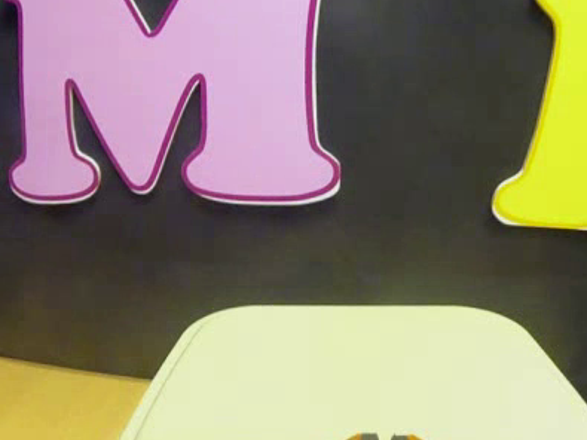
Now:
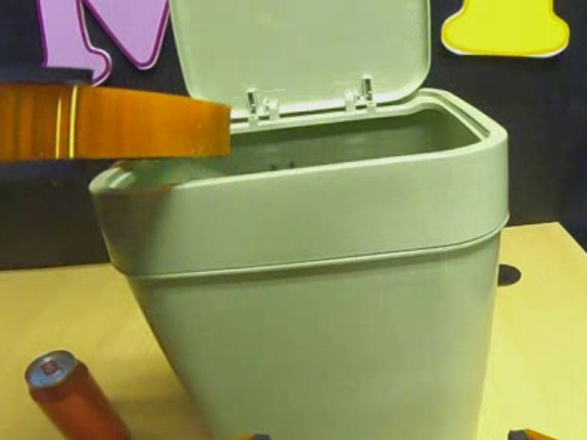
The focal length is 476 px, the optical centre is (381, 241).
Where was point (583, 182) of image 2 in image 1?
out of view
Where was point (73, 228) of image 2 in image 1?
[41, 333]
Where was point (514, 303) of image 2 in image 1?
out of view
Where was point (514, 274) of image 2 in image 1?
out of view
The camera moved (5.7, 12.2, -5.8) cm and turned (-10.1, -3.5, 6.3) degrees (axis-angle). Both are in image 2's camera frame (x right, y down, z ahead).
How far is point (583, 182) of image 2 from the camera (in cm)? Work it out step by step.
In image 1: out of view, so can't triangulate
Estimated depth ~ 62.9 cm
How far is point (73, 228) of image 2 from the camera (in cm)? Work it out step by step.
In image 1: (41, 333)
Lens distortion: too large to triangulate
Estimated depth ~ 64.8 cm
